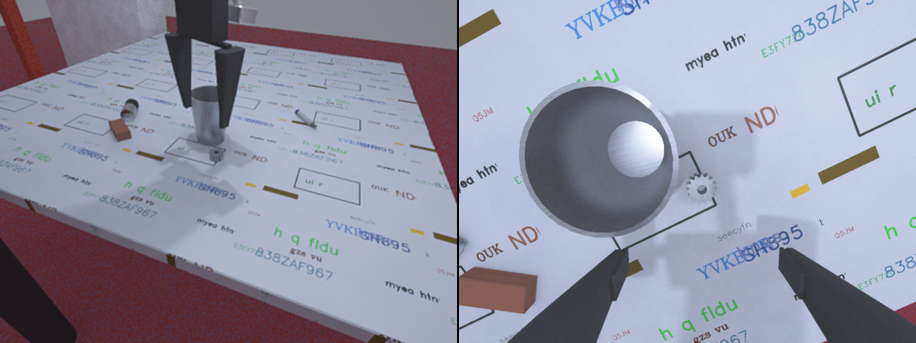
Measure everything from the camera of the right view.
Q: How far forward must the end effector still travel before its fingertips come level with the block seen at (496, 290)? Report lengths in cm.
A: 7.5 centimeters
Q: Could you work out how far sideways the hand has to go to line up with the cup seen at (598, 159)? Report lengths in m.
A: left: 0.089 meters
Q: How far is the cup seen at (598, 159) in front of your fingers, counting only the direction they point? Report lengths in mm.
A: 72 millimeters
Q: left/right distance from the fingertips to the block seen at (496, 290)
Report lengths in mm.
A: left: 197 millimeters
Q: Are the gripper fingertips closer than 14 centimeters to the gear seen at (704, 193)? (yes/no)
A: yes
